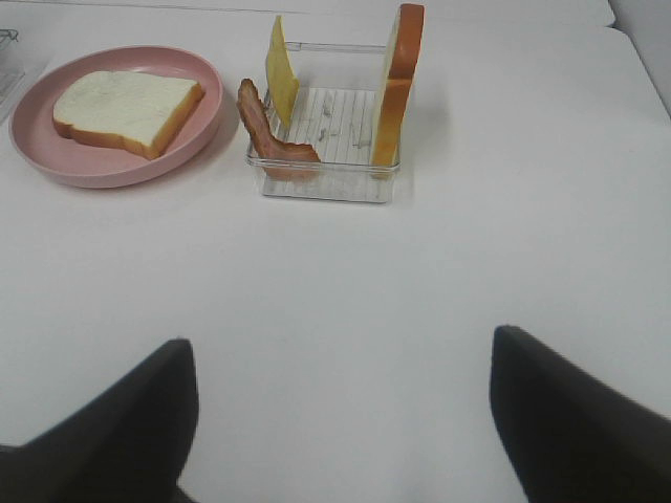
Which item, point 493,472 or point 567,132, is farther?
point 567,132

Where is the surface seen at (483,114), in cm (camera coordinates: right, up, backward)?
(15.6, 12.4, -55.4)

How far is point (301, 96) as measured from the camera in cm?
57.8

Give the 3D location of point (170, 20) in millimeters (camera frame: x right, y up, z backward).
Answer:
(-213, 274, -681)

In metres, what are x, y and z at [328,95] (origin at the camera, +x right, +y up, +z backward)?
(-0.007, 0.151, -0.579)

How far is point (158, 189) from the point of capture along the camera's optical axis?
1.610 feet

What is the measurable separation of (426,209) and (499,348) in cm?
36.2

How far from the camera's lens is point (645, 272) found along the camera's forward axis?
0.424 meters

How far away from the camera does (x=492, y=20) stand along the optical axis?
0.670 m

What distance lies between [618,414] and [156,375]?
3.06 inches

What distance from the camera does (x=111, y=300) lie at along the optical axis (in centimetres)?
41.4

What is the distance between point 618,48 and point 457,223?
353mm

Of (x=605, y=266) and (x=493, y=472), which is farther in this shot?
(x=605, y=266)

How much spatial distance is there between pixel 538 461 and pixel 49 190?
50.2 centimetres

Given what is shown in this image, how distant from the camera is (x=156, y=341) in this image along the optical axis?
0.390 meters

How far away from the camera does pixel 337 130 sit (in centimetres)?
54.2

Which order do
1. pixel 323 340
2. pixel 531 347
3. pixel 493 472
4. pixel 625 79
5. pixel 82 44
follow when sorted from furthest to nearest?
pixel 82 44 > pixel 625 79 > pixel 323 340 > pixel 493 472 > pixel 531 347

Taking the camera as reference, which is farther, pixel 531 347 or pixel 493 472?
pixel 493 472

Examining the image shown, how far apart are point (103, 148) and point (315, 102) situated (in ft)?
0.725

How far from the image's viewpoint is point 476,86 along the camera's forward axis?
0.584 meters

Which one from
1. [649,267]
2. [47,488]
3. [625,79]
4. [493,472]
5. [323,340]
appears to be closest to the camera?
[47,488]

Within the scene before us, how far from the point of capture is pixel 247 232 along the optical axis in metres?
0.456

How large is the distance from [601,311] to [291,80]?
37.0cm
